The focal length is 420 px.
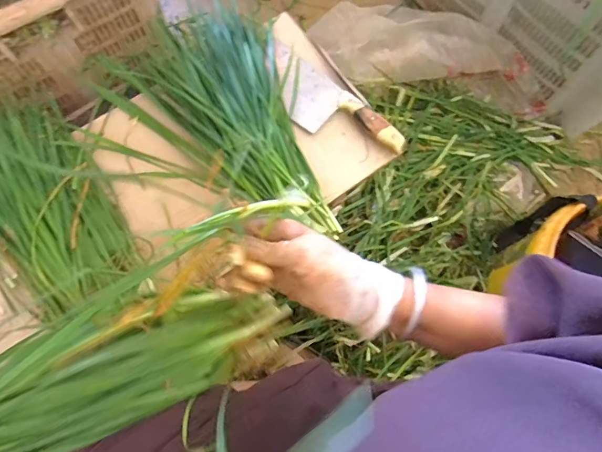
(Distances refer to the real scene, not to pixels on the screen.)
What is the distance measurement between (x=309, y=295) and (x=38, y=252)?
0.422 metres

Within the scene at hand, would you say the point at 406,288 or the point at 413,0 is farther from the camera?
the point at 413,0

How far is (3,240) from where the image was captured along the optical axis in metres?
0.576

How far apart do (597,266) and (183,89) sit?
0.661 metres

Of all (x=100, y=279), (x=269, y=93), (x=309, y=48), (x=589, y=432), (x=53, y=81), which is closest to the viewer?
(x=589, y=432)

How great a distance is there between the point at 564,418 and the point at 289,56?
63.5 centimetres

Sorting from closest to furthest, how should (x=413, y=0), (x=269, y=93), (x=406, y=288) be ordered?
(x=406, y=288)
(x=269, y=93)
(x=413, y=0)

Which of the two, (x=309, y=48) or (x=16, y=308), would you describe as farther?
(x=309, y=48)

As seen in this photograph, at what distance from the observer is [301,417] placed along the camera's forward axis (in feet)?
1.404

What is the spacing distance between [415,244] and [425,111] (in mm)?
290

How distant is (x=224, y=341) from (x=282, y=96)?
0.443 meters

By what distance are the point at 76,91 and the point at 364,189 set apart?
0.595m

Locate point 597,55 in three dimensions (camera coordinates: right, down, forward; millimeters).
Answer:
(528, -303, 746)

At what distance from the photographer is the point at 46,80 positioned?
0.778m

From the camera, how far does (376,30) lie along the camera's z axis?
2.798 ft

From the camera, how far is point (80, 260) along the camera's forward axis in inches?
21.99

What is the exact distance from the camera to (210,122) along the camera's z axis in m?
0.619

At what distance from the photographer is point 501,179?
86.6 centimetres

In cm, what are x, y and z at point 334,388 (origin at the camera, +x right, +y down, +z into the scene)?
(3.6, 17.6, 45.3)

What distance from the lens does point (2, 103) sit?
0.653m

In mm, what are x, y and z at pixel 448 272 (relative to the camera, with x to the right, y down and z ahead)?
(294, 92, 832)

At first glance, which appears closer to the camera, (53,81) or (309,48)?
(309,48)

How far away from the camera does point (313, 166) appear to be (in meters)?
0.647
